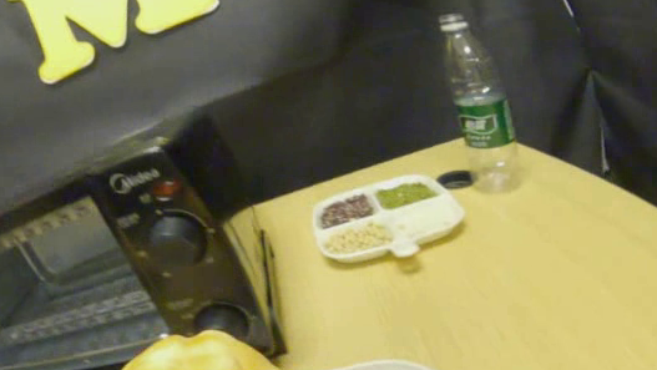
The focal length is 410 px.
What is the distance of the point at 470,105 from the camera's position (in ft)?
1.36

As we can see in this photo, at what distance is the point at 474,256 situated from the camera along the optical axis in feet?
1.19

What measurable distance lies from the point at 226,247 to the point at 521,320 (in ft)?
0.76

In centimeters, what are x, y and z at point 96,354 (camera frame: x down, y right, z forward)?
(16.4, -19.1, 27.0)

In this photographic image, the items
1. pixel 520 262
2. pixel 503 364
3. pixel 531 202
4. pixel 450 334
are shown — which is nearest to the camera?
pixel 503 364

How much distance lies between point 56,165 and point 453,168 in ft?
2.16

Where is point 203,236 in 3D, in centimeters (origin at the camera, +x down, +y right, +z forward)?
(3.4, -7.2, 22.4)

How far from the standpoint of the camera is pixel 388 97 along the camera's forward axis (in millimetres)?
695

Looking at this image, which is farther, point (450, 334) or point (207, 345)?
point (450, 334)

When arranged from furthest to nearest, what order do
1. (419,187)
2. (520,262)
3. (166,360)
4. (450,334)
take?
(419,187) > (520,262) > (450,334) > (166,360)

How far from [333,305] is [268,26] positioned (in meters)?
0.52

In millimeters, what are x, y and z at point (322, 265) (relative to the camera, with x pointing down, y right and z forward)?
(95, -5, 414)

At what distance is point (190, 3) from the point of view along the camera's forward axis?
0.60 metres

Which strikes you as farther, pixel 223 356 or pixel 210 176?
pixel 210 176

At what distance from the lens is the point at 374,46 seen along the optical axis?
2.201 feet

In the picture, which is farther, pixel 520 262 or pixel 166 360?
pixel 520 262

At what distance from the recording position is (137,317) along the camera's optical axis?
320 millimetres

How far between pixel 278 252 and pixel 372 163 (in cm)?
31.7

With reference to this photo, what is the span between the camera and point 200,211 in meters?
0.22

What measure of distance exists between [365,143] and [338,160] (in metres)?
0.06

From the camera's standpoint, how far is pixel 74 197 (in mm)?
199

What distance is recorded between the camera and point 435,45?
0.69 metres

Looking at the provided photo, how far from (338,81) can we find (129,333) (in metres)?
0.55
